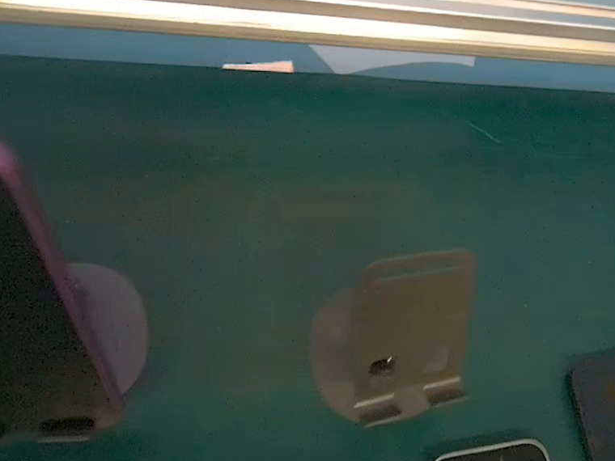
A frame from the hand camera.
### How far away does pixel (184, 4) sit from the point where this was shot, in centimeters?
Around 33.5 cm

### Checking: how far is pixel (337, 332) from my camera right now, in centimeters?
Around 32.0 cm

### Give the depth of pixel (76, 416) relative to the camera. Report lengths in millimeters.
Around 266 mm

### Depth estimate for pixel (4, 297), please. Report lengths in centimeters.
Around 20.7 cm

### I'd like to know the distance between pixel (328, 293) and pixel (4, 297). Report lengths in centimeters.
Around 16.6 cm

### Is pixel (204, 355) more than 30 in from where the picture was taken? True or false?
False

